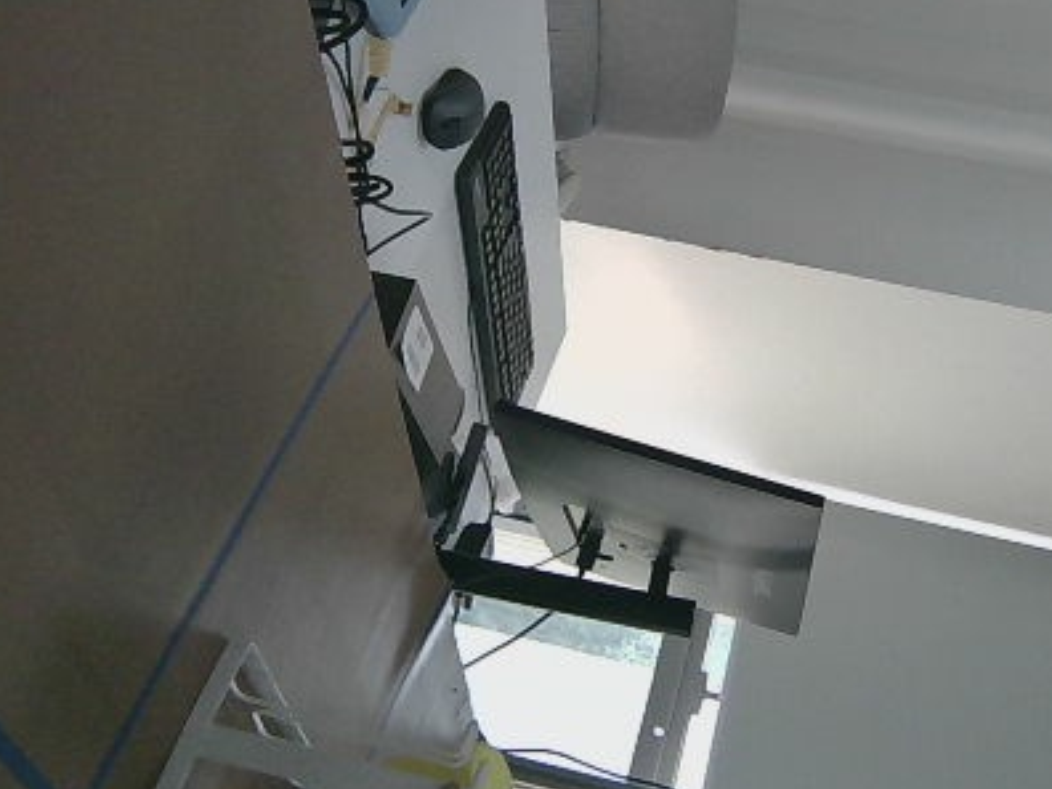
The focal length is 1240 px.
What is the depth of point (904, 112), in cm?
258.8
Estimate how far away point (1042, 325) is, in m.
2.468
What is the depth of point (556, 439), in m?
1.180
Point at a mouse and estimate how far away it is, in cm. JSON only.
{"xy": [450, 107], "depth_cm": 105.4}
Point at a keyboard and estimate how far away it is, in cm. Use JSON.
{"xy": [487, 179], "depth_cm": 119.5}
